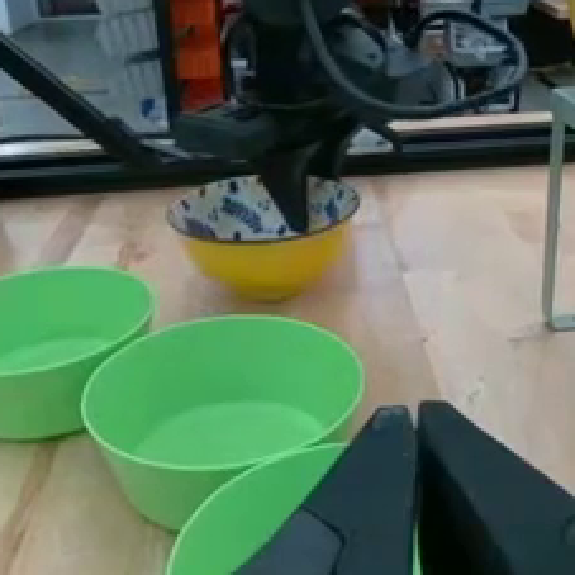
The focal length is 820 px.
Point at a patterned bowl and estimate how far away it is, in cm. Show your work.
Location: (267, 262)
Opposite edges: (183, 239), (345, 239)
Size in pixels = 345 - 183 = 162 px
True size ~ 10.0 cm
Depth = focal length * true size / size in pixels = 820 * 10.0 / 162 = 50.6 cm
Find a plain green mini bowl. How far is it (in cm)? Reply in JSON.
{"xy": [13, 340], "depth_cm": 46.4}
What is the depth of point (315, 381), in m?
0.386
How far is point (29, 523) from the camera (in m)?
0.344
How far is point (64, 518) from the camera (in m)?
0.345
